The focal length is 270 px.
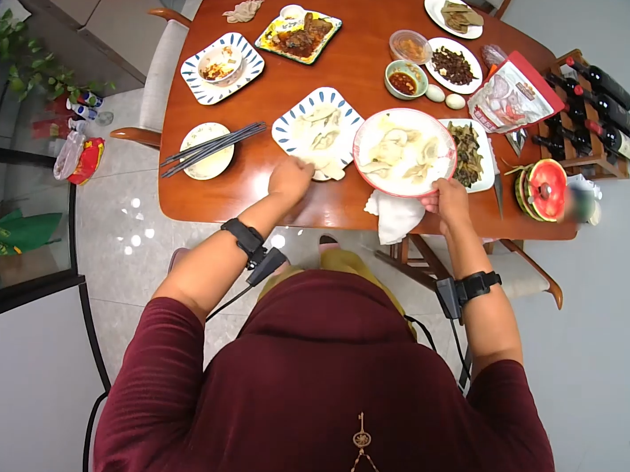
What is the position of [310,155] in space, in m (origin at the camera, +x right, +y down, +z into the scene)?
(-0.010, -0.179, 0.590)

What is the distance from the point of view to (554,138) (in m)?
0.558

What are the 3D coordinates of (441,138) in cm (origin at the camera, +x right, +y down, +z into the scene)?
(25.2, -20.2, 48.4)

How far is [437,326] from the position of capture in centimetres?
149.9

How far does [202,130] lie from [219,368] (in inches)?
19.45

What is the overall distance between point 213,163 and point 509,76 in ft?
2.299

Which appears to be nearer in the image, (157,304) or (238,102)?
(157,304)

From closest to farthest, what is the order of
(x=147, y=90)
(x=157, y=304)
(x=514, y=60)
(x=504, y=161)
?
(x=157, y=304) → (x=514, y=60) → (x=147, y=90) → (x=504, y=161)

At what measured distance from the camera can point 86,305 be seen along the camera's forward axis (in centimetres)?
128.9

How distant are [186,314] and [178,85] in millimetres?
614

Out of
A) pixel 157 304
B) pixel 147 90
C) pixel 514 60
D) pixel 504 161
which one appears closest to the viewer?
pixel 157 304

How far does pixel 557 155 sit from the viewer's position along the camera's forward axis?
56.8 centimetres

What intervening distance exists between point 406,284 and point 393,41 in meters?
1.216

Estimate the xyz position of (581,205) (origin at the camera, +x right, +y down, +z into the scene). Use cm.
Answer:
(86.1, -11.9, 55.9)

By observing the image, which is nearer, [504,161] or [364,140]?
[364,140]

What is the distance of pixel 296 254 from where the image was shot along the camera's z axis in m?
1.358

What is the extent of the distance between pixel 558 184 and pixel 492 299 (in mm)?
498

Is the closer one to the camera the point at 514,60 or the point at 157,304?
the point at 157,304

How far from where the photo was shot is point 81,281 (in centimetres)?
131.0

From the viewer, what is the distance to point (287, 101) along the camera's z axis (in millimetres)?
579

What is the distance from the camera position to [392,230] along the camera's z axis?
58.9cm

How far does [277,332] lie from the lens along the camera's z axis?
1.026 feet

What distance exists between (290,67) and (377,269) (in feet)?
3.590
